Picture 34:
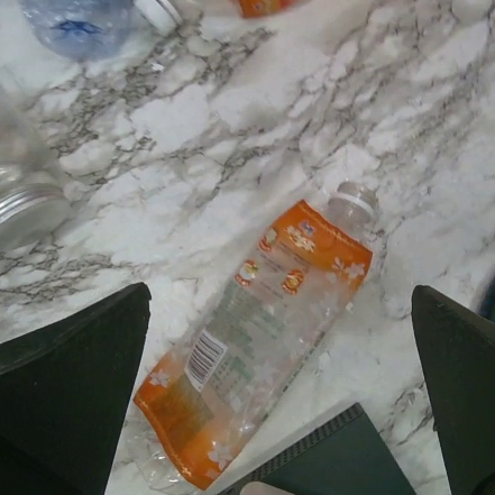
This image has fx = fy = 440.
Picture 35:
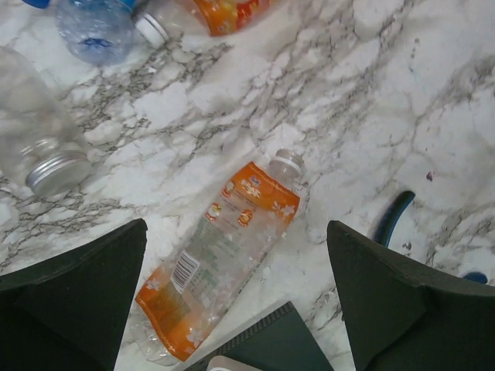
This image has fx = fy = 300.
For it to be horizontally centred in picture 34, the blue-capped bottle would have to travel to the right.
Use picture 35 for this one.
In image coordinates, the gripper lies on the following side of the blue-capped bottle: right.
